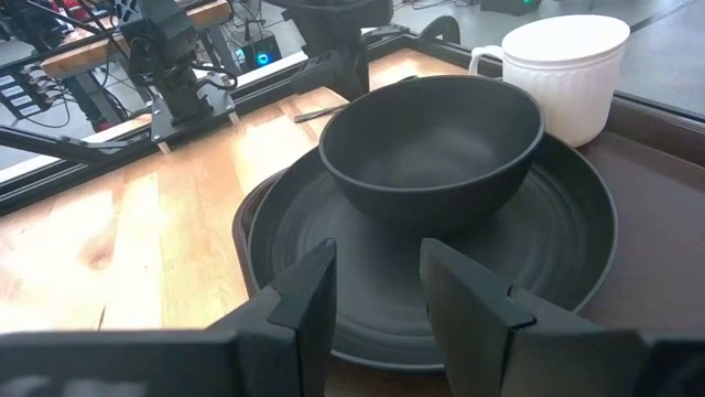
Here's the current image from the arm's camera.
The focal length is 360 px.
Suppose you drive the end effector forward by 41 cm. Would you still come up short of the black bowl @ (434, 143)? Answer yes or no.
No.
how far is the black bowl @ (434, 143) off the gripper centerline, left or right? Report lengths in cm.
5.8 cm to the right.
